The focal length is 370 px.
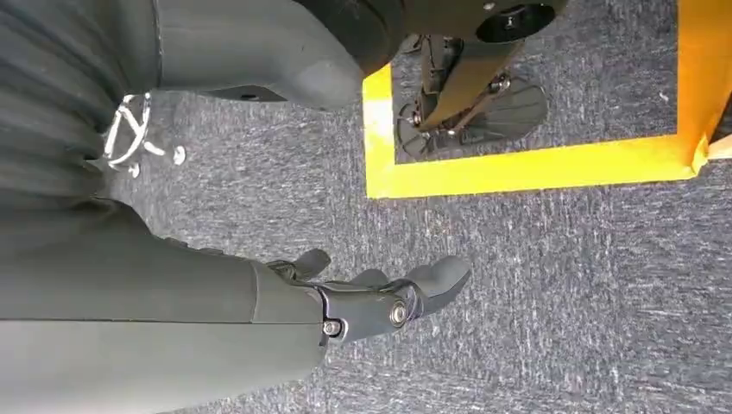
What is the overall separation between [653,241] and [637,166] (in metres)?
0.10

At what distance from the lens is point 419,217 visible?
0.68 metres

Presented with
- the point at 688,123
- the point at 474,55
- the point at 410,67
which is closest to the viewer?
the point at 474,55

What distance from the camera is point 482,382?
0.63m

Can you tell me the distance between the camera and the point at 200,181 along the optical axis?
3.170ft

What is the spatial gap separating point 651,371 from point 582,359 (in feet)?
0.27

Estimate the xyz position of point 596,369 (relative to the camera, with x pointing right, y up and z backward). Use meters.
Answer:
(0.340, -0.237, -0.548)

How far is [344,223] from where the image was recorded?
75.6 cm

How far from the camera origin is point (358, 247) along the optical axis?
0.74 m

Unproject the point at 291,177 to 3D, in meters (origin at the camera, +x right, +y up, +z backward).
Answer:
(-0.165, 0.071, -0.819)

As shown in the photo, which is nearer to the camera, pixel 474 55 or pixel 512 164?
pixel 474 55

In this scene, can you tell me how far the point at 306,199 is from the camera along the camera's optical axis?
80.2 centimetres

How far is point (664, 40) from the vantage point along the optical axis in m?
0.50

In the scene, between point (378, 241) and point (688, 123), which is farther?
point (378, 241)

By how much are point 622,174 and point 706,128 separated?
105 mm

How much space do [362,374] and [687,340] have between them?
531 millimetres

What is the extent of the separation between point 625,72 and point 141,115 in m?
1.14

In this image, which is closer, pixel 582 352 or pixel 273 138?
pixel 582 352

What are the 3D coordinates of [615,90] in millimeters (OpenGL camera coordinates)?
(355, 170, -526)

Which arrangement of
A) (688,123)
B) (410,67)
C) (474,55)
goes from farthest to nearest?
(410,67) → (688,123) → (474,55)

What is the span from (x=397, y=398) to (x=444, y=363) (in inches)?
5.02

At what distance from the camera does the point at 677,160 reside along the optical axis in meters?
0.49

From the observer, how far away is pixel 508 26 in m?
0.24
